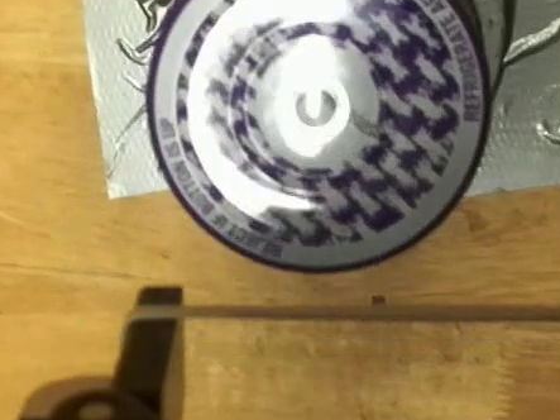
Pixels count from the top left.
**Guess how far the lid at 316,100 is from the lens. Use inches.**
Around 6.6 in

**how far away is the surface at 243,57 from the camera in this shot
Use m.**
Around 0.167 m

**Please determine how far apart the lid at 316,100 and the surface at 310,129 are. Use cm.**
Around 0.5 cm

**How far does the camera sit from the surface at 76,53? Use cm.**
Around 31.2 cm

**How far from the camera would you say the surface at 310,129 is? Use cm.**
Around 16.9 cm

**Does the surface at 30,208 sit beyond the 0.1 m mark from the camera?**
Yes

